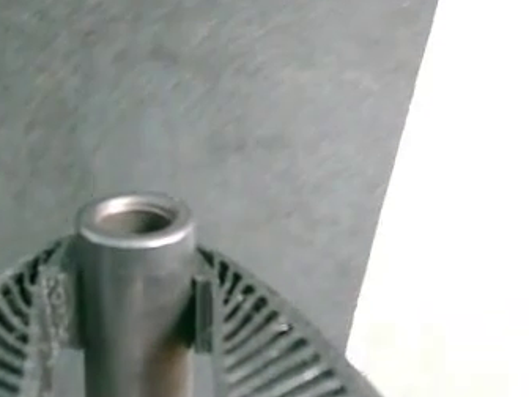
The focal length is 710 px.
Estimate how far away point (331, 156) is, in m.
0.238
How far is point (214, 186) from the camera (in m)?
0.227
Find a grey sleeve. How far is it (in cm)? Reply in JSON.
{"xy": [136, 350], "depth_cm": 12.4}
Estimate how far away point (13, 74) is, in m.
0.220
